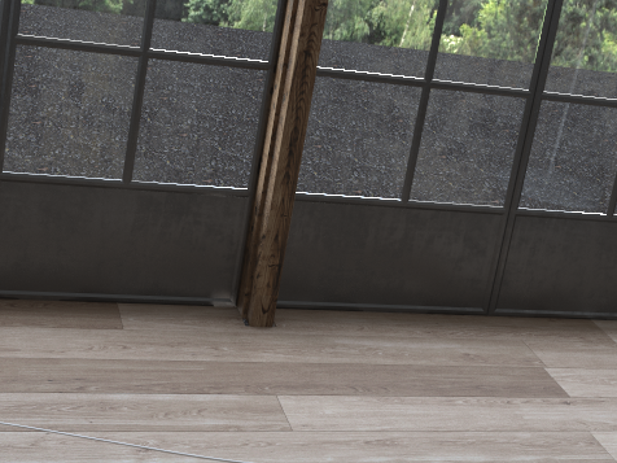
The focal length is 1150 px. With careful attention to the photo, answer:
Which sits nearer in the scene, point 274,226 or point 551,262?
point 274,226

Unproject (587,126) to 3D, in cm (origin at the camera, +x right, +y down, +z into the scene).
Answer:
(100, -37, 404)

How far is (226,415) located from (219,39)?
1.16m

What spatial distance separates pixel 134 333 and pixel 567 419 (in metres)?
1.36

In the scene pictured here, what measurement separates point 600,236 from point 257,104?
1.42m

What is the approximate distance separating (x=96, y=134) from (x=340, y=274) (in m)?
0.98

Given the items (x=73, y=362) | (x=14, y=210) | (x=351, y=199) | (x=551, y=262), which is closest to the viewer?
(x=73, y=362)

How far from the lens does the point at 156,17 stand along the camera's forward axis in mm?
3504

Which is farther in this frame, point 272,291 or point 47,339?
point 272,291

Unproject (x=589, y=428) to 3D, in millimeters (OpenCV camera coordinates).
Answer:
(852, 592, 3510)

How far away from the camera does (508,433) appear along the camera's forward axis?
3.40 m

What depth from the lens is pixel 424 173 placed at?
3.94 m

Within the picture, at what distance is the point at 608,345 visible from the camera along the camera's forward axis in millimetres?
4135

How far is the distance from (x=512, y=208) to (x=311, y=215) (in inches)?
29.2

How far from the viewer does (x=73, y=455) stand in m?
2.95

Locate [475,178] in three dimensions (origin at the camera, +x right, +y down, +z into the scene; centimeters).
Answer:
(58, -19, 400)

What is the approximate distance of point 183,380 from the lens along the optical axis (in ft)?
11.1

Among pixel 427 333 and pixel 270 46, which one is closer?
pixel 270 46

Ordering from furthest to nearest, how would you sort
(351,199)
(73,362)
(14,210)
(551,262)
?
(551,262)
(351,199)
(14,210)
(73,362)

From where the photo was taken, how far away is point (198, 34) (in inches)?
140

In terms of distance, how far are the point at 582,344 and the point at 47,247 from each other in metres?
1.88

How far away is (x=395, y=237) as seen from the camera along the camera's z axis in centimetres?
400

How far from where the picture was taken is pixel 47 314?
3.66 m
